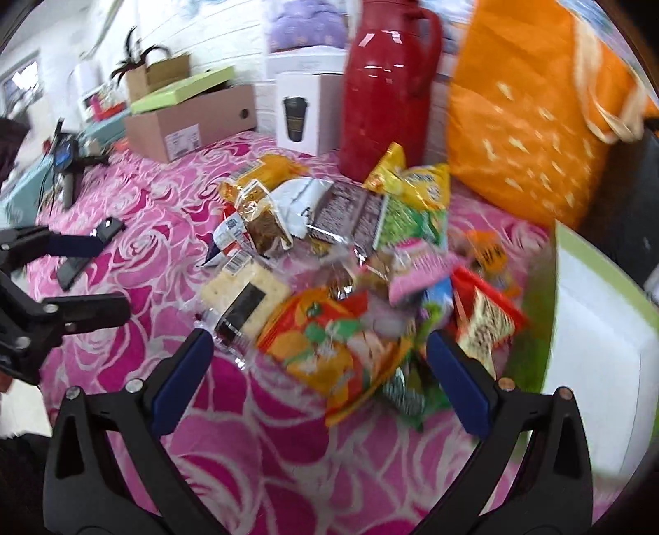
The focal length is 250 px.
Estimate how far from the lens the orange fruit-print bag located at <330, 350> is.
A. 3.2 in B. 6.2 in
B
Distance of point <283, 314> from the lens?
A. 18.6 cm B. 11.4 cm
A
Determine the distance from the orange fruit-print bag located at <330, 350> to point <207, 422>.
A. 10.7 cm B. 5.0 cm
A
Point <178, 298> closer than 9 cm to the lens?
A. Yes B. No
B
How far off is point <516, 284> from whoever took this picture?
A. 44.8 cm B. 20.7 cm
B
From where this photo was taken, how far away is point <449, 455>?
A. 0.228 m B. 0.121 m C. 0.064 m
B
